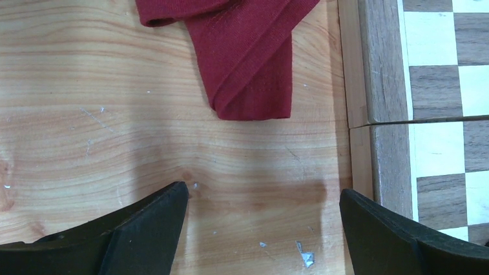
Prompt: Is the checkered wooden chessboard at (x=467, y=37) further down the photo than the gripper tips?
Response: nope

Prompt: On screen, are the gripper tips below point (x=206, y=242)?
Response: nope

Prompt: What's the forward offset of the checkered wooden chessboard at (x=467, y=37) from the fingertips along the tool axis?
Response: 2.8 inches

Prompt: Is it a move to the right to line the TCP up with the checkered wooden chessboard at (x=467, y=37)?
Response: yep

